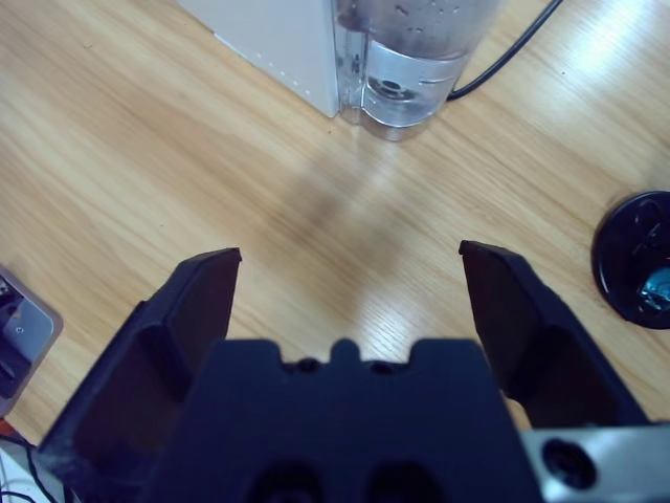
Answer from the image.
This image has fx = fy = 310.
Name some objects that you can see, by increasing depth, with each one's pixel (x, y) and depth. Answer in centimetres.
- white coffee machine: [386, 67], 17.0 cm
- round black container: [630, 249], 24.2 cm
- black power cord: [539, 21], 25.1 cm

